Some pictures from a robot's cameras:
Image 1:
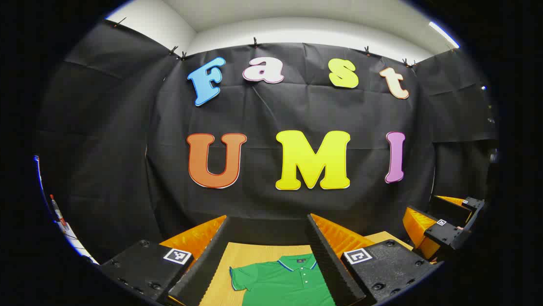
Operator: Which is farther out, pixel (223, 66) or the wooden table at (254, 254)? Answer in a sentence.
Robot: Out of pixel (223, 66) and the wooden table at (254, 254), the one further from the camera is pixel (223, 66).
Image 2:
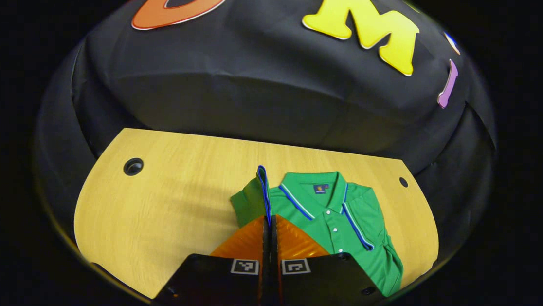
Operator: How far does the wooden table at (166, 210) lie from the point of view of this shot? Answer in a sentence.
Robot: The z-distance from the camera to the wooden table at (166, 210) is 20.1 centimeters.
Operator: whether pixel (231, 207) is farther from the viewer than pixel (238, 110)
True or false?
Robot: False
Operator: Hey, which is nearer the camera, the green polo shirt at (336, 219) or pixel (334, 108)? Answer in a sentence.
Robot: Of the green polo shirt at (336, 219) and pixel (334, 108), nearest the camera position is the green polo shirt at (336, 219).
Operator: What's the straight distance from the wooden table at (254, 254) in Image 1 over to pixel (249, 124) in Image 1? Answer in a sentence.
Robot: Between the wooden table at (254, 254) in Image 1 and pixel (249, 124) in Image 1, the distance is 66.4 centimeters.
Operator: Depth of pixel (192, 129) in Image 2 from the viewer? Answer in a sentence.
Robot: The photo places pixel (192, 129) in Image 2 at a depth of 35.6 centimeters.
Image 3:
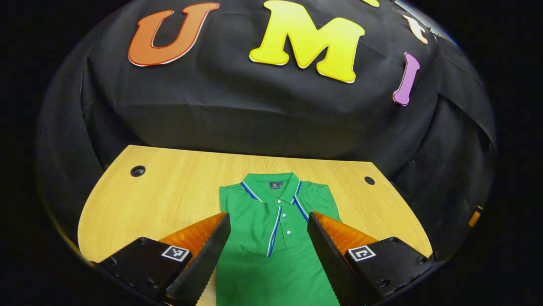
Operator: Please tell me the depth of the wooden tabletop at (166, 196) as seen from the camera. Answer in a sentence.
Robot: The depth of the wooden tabletop at (166, 196) is 30.9 centimeters.
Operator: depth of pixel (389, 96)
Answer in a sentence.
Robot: Seen from the camera, pixel (389, 96) lies at a depth of 43.5 centimeters.
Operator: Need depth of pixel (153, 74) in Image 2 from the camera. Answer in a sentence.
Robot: The range from the camera to pixel (153, 74) in Image 2 is 22.6 centimeters.
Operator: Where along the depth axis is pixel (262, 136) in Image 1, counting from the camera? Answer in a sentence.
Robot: Pixel (262, 136) in Image 1 appears at a camera distance of 68.9 centimeters.
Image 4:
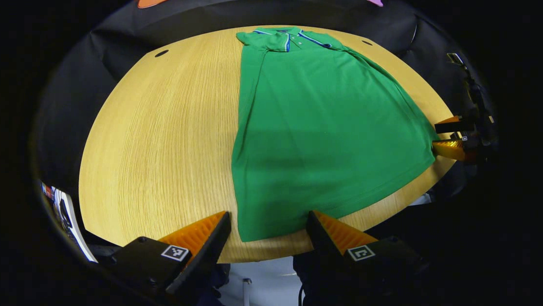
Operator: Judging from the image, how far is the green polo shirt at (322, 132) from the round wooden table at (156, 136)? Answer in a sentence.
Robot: The green polo shirt at (322, 132) and the round wooden table at (156, 136) are 22.2 centimeters apart.
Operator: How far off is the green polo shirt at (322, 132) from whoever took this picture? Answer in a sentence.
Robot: The depth at the green polo shirt at (322, 132) is 17.7 centimeters.
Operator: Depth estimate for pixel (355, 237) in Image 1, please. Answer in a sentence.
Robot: The distance from the camera to pixel (355, 237) in Image 1 is 8.9 centimeters.
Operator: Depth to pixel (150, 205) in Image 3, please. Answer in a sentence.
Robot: The depth of pixel (150, 205) in Image 3 is 26.6 centimeters.
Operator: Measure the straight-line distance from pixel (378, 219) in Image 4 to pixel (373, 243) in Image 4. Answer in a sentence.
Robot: The straight-line distance between pixel (378, 219) in Image 4 and pixel (373, 243) in Image 4 is 10.0 centimeters.
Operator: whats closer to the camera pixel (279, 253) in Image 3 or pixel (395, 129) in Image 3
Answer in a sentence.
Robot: Looking at pixel (279, 253) in Image 3 and pixel (395, 129) in Image 3, what sits nearer the lens is pixel (279, 253) in Image 3.
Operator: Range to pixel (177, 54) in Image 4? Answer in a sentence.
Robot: Pixel (177, 54) in Image 4 is at a depth of 30.4 centimeters.
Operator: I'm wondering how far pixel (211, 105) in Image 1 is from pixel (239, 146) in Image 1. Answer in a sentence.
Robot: The distance separating pixel (239, 146) in Image 1 and pixel (211, 105) in Image 1 is roughly 29.8 centimeters.
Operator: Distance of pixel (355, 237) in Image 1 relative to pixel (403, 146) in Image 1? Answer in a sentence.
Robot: The vector from pixel (403, 146) in Image 1 to pixel (355, 237) in Image 1 has a length of 80.5 centimeters.
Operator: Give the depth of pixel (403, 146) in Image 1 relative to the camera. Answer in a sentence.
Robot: Looking through the camera, pixel (403, 146) in Image 1 is about 59.1 centimeters away.
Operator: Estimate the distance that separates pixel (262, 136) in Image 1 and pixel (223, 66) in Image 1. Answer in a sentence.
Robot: The straight-line distance between pixel (262, 136) in Image 1 and pixel (223, 66) in Image 1 is 54.9 centimeters.
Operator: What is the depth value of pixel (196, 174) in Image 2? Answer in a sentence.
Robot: The estimated depth of pixel (196, 174) in Image 2 from the camera is 28.0 centimeters.
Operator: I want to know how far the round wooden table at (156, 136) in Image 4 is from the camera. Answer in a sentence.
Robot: The round wooden table at (156, 136) in Image 4 has a depth from the camera of 17.4 centimeters.
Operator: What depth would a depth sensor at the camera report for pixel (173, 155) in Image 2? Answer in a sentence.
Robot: The photo places pixel (173, 155) in Image 2 at a depth of 29.8 centimeters.
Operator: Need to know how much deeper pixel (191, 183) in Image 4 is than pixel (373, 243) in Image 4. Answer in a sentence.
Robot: Depth-wise, pixel (191, 183) in Image 4 exceeds pixel (373, 243) in Image 4 by 8.6 centimeters.
